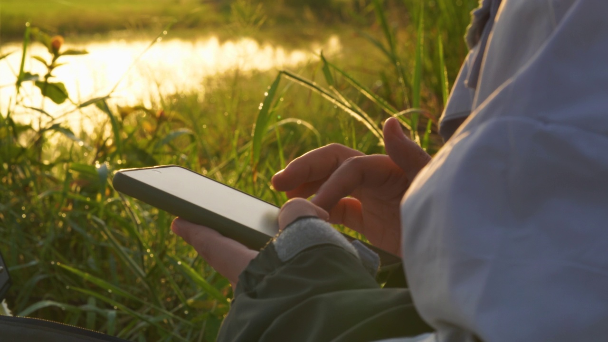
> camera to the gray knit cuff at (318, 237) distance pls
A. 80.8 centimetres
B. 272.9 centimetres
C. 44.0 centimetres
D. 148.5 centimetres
C
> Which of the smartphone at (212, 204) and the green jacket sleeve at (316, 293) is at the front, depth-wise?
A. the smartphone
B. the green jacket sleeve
B
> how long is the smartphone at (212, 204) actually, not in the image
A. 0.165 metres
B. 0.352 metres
A
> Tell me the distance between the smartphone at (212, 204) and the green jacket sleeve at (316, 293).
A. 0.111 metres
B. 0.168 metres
A
